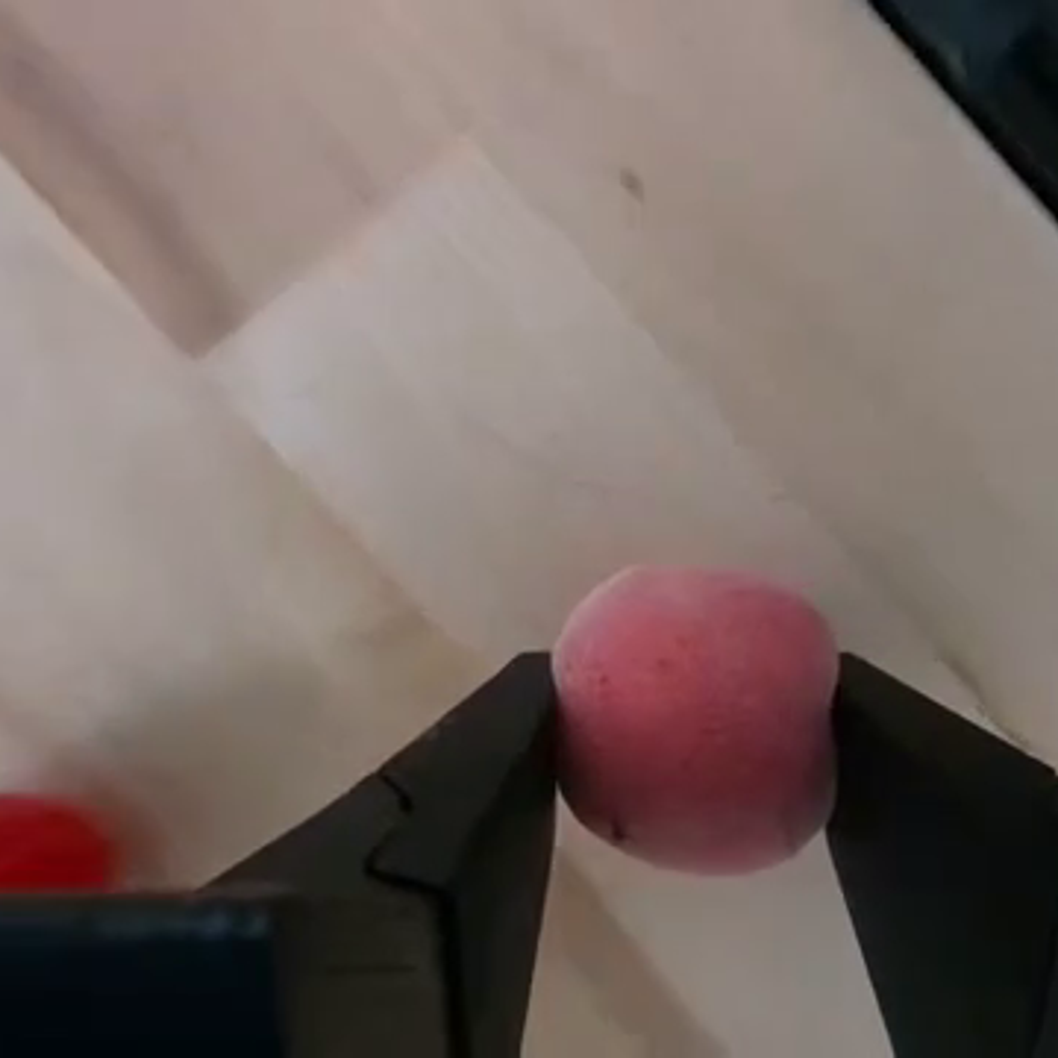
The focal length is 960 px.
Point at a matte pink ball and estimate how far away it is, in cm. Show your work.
Location: (697, 650)
Edge pixels: (695, 571), (695, 871)
Span in the image = 871 - 571 = 300 px
Actual span ≈ 3.0 cm
Depth = focal length · actual span / span in the image = 960 · 3.0 / 300 = 9.6 cm
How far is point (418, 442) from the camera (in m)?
0.12
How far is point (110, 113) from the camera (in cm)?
11.3
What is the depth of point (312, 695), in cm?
11.4
